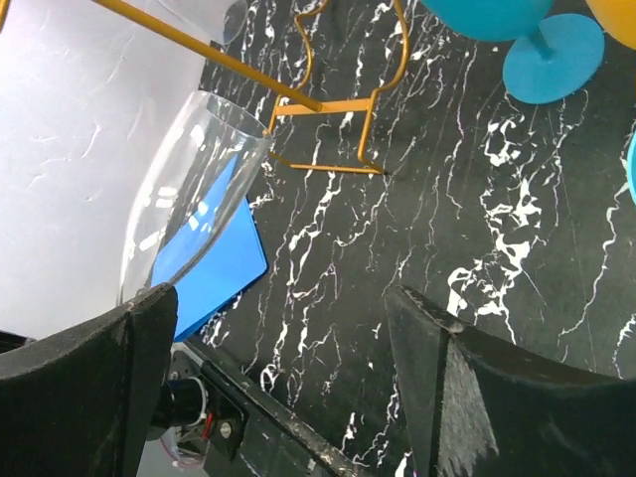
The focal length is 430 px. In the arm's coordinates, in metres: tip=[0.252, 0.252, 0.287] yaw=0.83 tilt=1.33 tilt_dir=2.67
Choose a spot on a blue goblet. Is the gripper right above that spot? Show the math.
Blue goblet: pixel (555, 57)
Spot straight below the gripper: (551, 344)
Gap right in the picture ≈ 0.051 m
Gap up in the picture ≈ 0.233 m
Picture right, in the arm's axes = (cos(yaw), sin(yaw)) = (cos(0.83), sin(0.83)) = (0.675, 0.738)
Picture up, in the arm's axes = (-sin(yaw), cos(yaw)) = (-0.738, 0.675)
Move = gap right * picture right + gap up * picture up = 0.051 * (0.675, 0.738) + 0.233 * (-0.738, 0.675) = (-0.138, 0.195) m
New position = tip + move = (0.252, 0.252) + (-0.138, 0.195) = (0.114, 0.447) m
Length of the move = sqrt((-0.138)^2 + 0.195^2) = 0.239 m
Lined up (within 0.02 m)? 0.239 >= 0.02, so no
